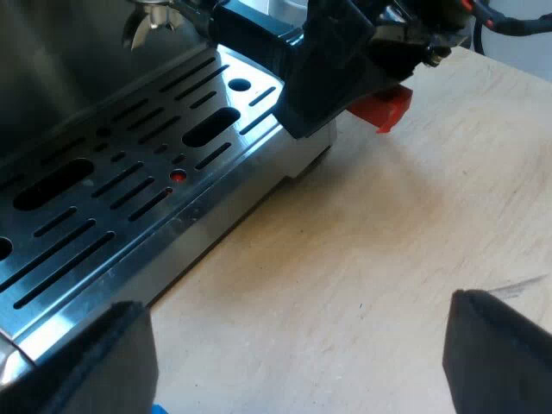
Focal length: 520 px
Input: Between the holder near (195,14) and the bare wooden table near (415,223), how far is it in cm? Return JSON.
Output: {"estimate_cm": 23.2}
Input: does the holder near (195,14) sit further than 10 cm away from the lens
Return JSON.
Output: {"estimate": true}
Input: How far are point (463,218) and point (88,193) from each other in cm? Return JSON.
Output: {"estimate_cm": 28.8}
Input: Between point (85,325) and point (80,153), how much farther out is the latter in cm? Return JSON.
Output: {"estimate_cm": 7.5}
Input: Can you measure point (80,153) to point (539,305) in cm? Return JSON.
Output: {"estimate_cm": 33.7}
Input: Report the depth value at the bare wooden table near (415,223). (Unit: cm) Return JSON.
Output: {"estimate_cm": 42.0}
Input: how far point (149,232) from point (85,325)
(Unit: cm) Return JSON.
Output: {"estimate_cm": 6.5}
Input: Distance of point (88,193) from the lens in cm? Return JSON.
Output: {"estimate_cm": 32.9}
